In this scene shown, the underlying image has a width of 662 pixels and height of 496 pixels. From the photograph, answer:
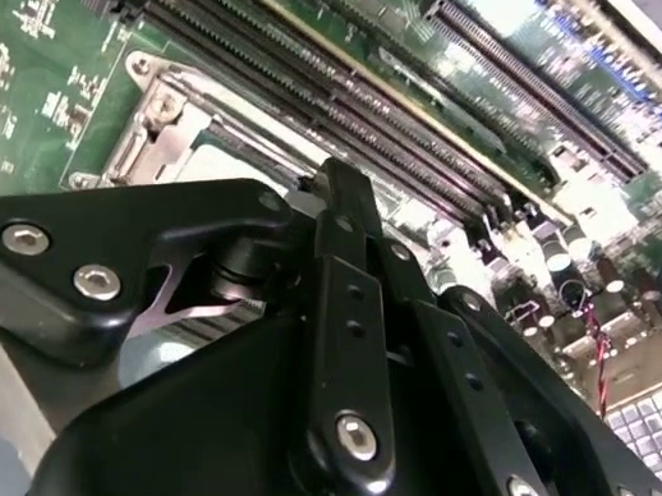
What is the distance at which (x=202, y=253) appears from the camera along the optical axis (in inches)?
4.05

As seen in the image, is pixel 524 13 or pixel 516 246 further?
pixel 516 246

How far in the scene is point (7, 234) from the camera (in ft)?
0.23

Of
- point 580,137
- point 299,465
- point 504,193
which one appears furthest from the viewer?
point 504,193

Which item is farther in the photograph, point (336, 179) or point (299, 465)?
point (336, 179)

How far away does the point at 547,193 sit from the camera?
15.6cm

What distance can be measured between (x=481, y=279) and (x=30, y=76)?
0.593 feet

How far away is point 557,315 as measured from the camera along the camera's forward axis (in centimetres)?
22.0

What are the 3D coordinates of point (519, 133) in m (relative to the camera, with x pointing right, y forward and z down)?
(0.061, 0.167, -0.037)

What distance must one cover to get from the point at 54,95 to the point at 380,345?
0.14 meters

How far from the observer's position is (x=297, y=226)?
11.5cm

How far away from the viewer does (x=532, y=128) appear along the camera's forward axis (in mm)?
165

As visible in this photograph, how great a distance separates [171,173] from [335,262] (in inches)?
3.80

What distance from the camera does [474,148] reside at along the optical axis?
0.14 meters

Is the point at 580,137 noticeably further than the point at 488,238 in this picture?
No

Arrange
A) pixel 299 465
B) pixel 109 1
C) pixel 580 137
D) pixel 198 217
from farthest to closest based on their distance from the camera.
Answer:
pixel 580 137 → pixel 109 1 → pixel 198 217 → pixel 299 465

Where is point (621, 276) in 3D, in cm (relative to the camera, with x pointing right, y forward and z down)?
(11.4, 20.6, 1.1)

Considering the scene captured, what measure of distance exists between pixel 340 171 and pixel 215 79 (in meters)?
0.05

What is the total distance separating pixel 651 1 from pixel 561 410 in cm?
6.9

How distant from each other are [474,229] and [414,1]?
3.21 inches

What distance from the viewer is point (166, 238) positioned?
8.7 centimetres

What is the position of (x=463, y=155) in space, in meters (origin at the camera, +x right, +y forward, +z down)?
(0.044, 0.169, -0.031)

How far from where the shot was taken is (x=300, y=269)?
10.6 cm
